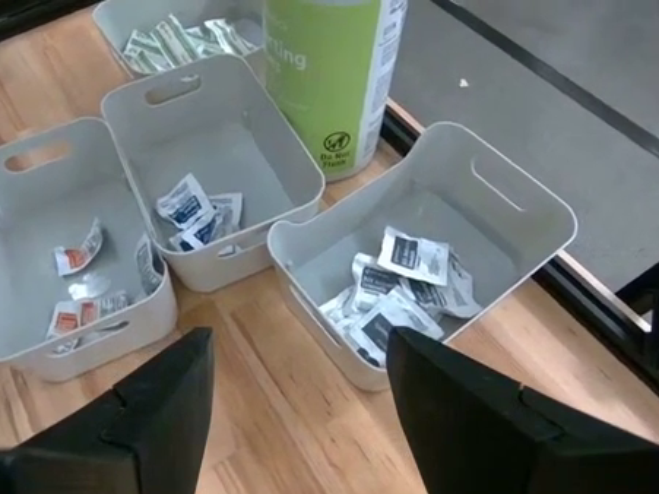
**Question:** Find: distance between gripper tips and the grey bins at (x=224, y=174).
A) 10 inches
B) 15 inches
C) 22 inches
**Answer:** B)

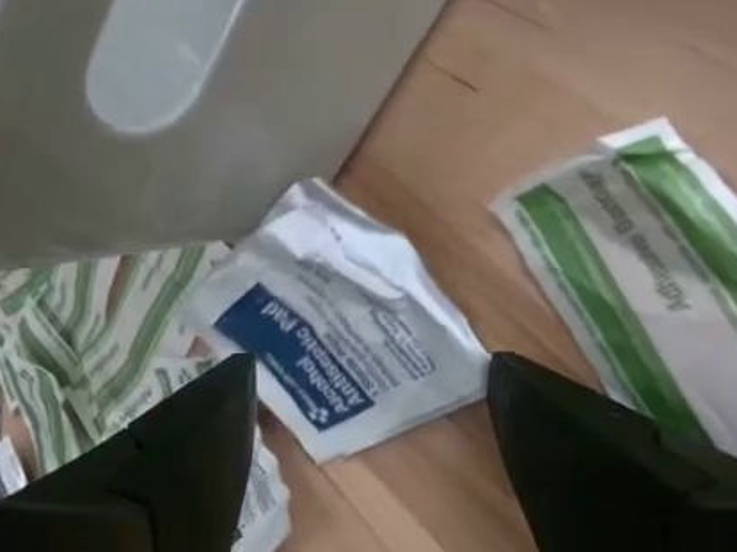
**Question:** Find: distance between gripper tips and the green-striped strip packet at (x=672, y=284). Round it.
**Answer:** 2 inches

